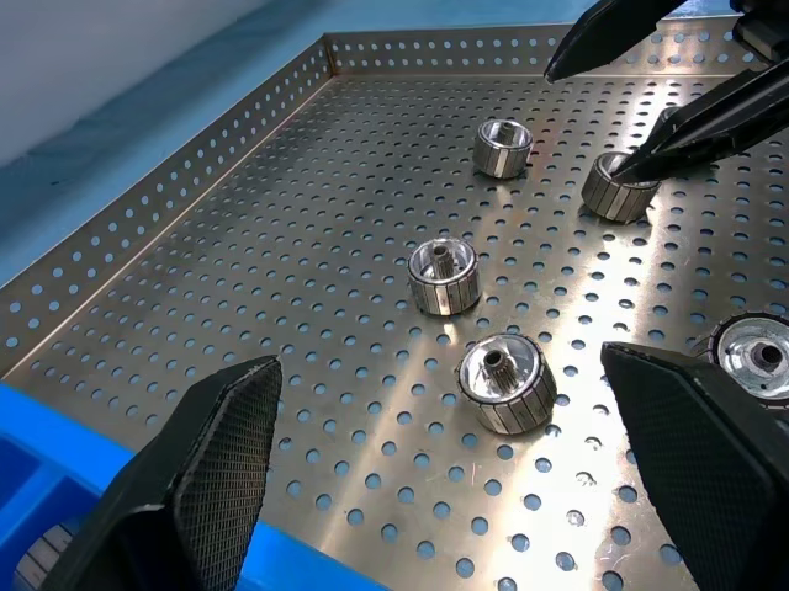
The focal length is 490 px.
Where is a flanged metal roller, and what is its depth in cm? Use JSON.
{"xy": [445, 264], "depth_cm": 24.4}
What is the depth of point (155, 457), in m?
0.065
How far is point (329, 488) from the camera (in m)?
0.202
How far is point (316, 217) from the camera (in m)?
0.340
